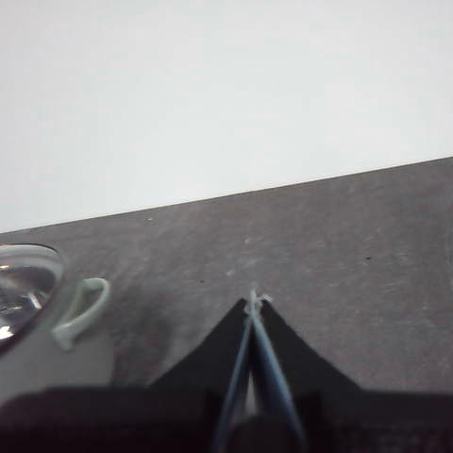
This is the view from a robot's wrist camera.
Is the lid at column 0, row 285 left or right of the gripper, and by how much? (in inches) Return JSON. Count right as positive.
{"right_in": -10.5}
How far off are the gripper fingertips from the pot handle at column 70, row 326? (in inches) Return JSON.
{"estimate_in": 10.6}
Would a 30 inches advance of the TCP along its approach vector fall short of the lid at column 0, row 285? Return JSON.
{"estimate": false}
